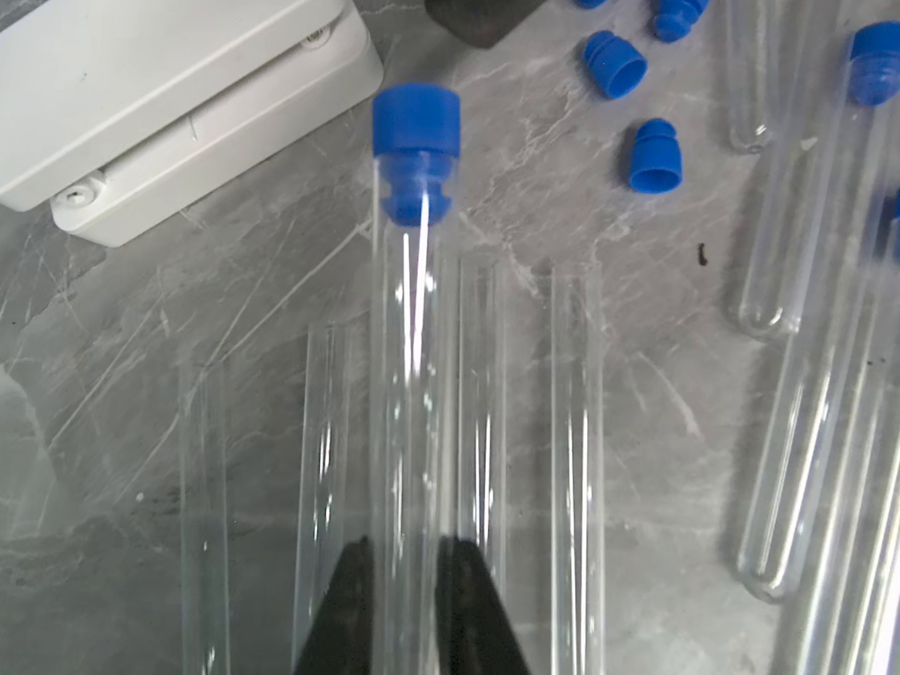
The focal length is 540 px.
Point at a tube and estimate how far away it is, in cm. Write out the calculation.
Location: (817, 356)
Opposite edges: (765, 599), (878, 23)
Apparent size = sqrt((878 - 765)**2 + (599 - 23)**2) = 587 px
Actual size ~ 16.2 cm
Depth = focal length * actual size / apparent size = 540 * 16.2 / 587 = 14.9 cm
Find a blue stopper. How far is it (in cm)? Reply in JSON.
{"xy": [656, 150], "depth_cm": 17.1}
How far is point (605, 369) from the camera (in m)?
0.169
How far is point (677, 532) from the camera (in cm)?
15.4
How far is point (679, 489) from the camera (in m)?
0.156
